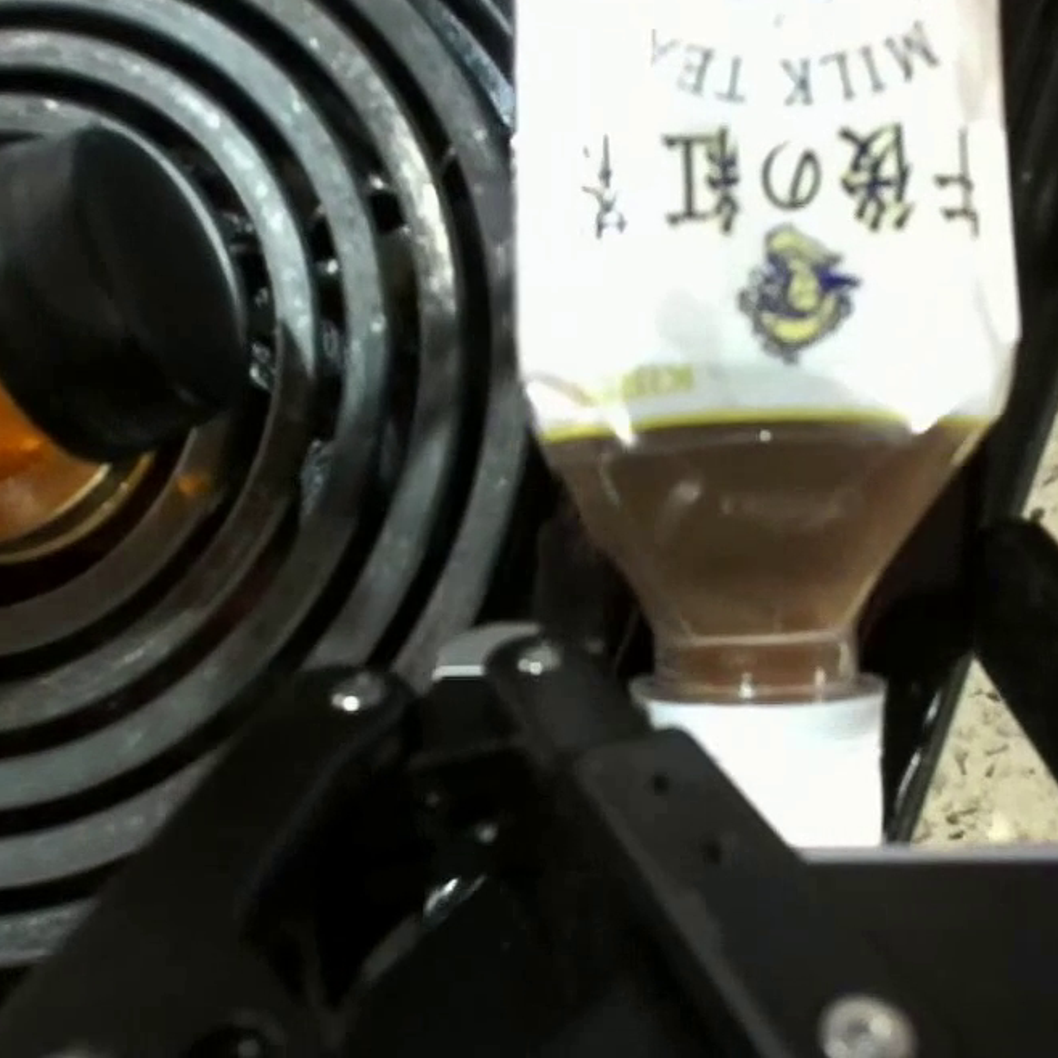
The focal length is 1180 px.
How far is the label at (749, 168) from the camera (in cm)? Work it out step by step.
Physical size ≈ 5.7 cm
Edge pixels: (516, 171), (1005, 166)
Size in pixels = √((1005 - 516)² + (171 - 166)²) = 489 px
Distance = focal length × physical size / size in pixels = 1180 × 5.7 / 489 = 13.8 cm
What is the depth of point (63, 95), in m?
0.20
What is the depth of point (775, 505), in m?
0.14
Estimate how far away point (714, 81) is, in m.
0.13
